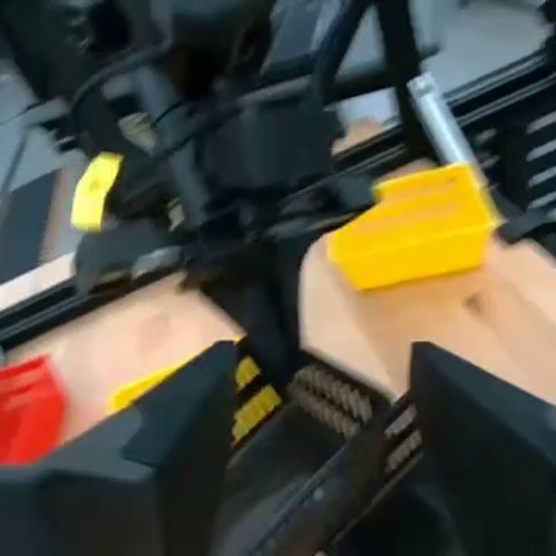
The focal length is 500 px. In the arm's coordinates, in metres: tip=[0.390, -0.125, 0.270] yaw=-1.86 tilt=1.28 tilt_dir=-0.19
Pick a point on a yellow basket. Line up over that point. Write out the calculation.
Yellow basket: at (439, 249)
Where the gripper would land: below the image
Gap right in the image ~ 0.075 m
Gap up in the image ~ 0.320 m
Image right, in the arm's axes = (cos(yaw), sin(yaw)) = (cos(-1.86), sin(-1.86)) = (-0.285, -0.958)
Image up, in the arm's axes = (-sin(yaw), cos(yaw)) = (0.958, -0.285)
Move = gap right * image right + gap up * image up = 0.075 * (-0.285, -0.958) + 0.320 * (0.958, -0.285) = (0.285, -0.163) m
New position = tip + move = (0.390, -0.125) + (0.285, -0.163) = (0.675, -0.288) m
Distance to move = sqrt(0.285**2 + (-0.163)**2) = 0.328 m
Lined up before the move (within 0.02 m)? 0.328 >= 0.02, so no
